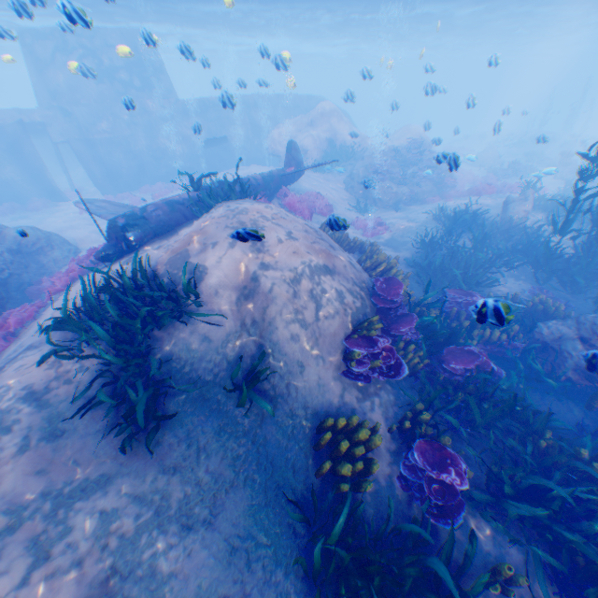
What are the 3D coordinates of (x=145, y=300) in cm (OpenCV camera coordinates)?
(-313, 3, 610)

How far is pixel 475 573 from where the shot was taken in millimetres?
4445

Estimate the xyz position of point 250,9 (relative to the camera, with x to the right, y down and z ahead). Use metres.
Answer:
(-4.14, -24.86, 25.70)

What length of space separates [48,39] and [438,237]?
31.1 m

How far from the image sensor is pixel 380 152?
21703 millimetres

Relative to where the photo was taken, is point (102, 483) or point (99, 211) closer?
point (102, 483)

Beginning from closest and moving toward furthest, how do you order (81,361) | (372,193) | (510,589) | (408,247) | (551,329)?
1. (510,589)
2. (81,361)
3. (551,329)
4. (408,247)
5. (372,193)

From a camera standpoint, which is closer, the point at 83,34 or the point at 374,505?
the point at 374,505

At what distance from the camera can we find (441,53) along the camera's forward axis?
176ft

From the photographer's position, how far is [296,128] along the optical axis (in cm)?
2531

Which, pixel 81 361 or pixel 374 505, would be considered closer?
pixel 374 505

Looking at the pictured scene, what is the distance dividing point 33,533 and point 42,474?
0.68 metres

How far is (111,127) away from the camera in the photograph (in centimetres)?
2348

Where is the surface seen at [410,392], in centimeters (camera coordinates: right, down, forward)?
(253, 213, 677)

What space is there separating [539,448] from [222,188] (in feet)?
36.9

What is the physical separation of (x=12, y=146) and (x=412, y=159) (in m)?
28.2

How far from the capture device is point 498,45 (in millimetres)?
46594

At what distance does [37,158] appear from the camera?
21.0 meters

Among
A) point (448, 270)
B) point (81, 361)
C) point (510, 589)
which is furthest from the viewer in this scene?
point (448, 270)

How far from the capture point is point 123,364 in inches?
191

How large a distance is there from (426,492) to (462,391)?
2.77m

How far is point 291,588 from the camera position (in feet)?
13.2

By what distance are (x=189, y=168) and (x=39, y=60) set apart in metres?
12.3
